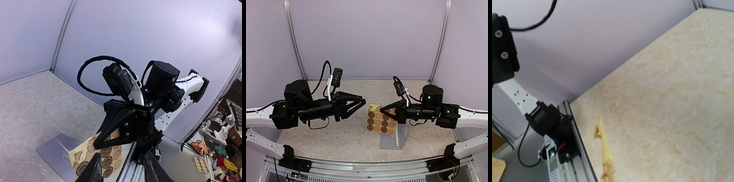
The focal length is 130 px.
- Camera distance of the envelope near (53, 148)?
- Roughly 40.5 centimetres.
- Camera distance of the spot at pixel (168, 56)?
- Roughly 64.1 centimetres.
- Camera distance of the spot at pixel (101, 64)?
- Roughly 77.0 centimetres.
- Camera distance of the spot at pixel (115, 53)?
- Roughly 72.3 centimetres.
